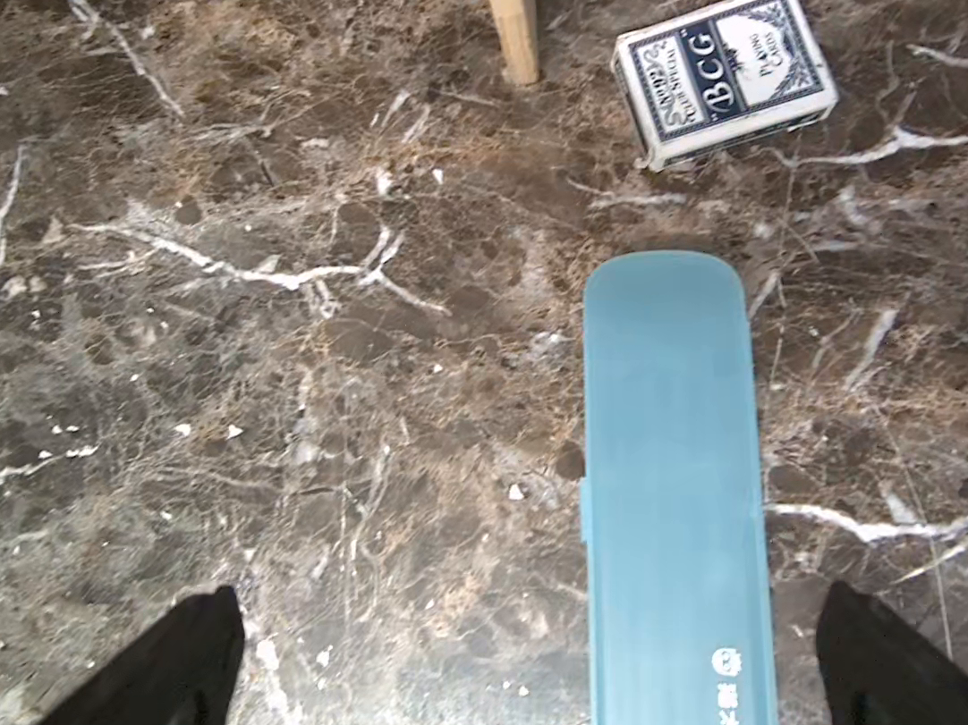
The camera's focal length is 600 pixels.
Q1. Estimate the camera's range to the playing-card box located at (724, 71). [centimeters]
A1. Roughly 29.4 centimeters from the viewpoint.

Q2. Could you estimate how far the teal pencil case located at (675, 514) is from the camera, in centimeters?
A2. The teal pencil case located at (675, 514) sits about 26.0 centimeters away.

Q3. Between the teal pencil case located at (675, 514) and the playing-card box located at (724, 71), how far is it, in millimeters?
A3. Approximately 195 millimeters.

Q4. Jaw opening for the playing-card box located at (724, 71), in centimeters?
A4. I'd put it at 9.3 centimeters.

